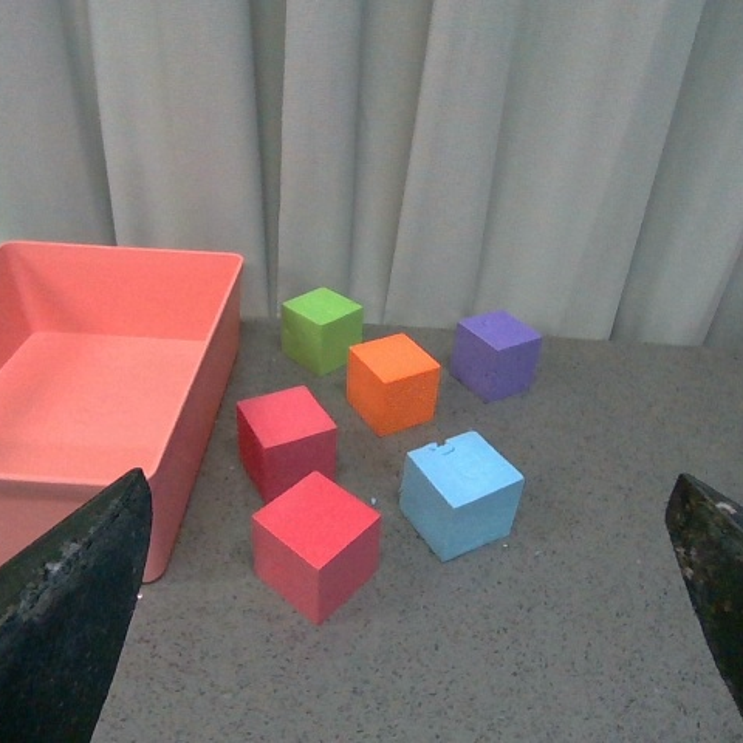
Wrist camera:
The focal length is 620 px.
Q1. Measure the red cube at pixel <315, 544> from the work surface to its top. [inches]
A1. 2.3

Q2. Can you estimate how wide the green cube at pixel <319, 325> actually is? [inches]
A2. 3.2

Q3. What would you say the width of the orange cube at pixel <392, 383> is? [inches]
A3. 3.6

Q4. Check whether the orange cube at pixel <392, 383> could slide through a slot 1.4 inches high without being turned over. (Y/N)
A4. N.

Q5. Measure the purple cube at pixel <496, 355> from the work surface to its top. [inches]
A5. 2.5

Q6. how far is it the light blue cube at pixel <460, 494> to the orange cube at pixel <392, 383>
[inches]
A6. 5.4

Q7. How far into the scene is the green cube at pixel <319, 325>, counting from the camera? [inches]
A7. 23.4

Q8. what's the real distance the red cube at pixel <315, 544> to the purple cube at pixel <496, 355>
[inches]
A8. 11.2

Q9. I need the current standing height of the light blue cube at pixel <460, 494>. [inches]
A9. 2.3

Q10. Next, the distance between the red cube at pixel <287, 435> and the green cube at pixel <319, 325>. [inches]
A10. 6.7

